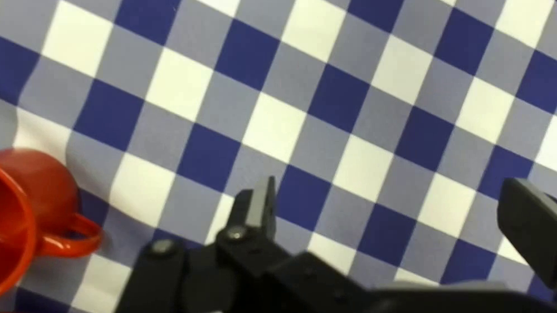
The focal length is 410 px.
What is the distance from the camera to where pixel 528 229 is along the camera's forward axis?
0.135m

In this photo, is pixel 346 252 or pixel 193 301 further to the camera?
pixel 346 252

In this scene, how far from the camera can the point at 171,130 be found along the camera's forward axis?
33.0 centimetres

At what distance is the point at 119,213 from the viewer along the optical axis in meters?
0.338

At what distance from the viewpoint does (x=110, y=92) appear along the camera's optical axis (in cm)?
32.4

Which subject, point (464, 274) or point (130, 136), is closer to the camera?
point (130, 136)

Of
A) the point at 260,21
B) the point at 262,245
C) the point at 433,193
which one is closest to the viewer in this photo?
the point at 262,245

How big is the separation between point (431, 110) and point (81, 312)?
0.332m

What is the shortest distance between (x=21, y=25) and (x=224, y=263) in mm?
296

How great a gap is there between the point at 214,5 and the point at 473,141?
24.3 cm

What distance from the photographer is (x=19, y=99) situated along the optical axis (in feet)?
1.058

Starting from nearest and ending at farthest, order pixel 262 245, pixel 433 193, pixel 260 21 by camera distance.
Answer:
1. pixel 262 245
2. pixel 260 21
3. pixel 433 193

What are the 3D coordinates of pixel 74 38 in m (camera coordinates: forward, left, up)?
(0.318, 0.153, 0.089)

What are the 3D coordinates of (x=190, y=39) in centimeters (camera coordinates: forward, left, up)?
(32.1, 6.8, 9.1)

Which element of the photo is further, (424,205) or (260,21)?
(424,205)

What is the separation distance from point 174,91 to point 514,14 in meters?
0.289

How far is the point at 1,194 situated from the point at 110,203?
79mm

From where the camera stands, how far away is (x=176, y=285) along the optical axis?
9.6 cm

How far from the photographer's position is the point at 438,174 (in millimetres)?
346

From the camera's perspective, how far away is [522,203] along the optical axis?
13.9 cm

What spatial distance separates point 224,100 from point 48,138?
0.136 metres

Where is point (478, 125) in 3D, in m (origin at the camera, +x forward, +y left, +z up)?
(0.341, -0.173, 0.027)

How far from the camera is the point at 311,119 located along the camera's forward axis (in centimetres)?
33.4
